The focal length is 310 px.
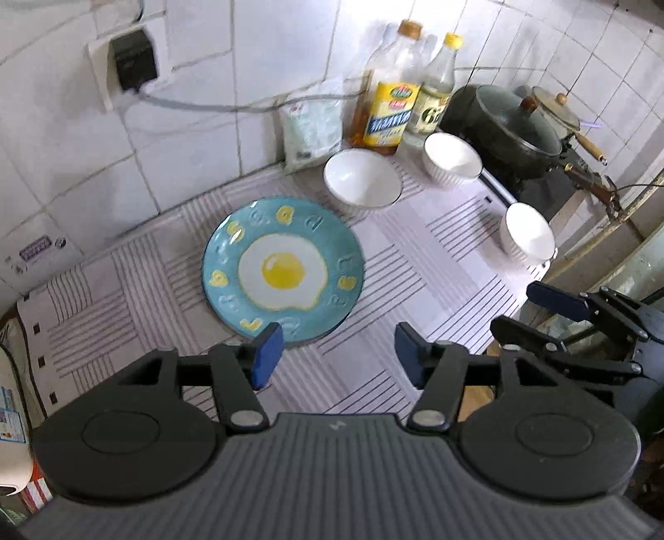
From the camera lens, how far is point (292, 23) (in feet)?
1.016

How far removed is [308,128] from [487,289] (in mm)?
378

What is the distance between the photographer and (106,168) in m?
0.310

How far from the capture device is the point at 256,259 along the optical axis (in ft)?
1.321

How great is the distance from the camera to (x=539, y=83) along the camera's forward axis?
0.897 metres

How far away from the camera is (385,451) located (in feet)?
0.168

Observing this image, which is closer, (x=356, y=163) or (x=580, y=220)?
(x=356, y=163)

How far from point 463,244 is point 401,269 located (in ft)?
0.438

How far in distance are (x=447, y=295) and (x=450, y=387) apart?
0.394m

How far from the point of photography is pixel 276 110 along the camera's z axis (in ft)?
1.403

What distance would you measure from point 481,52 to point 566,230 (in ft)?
3.099

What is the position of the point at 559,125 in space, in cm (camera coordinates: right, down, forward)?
(72.8, -45.3, 74.0)

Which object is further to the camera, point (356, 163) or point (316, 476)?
point (356, 163)

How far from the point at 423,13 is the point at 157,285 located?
61.4 centimetres

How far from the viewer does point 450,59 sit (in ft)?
1.415

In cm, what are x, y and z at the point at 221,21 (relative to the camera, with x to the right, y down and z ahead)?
(-13.3, -28.0, 25.6)

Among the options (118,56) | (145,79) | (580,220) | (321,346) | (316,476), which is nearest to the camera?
(316,476)

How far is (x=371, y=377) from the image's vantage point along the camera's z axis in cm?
37.0

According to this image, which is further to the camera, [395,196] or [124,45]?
[395,196]

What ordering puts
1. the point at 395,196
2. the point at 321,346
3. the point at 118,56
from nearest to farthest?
the point at 118,56 → the point at 321,346 → the point at 395,196

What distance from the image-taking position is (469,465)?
4.5cm

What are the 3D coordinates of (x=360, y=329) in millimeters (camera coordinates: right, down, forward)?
(32, 84, 397)

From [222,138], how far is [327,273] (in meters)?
0.253
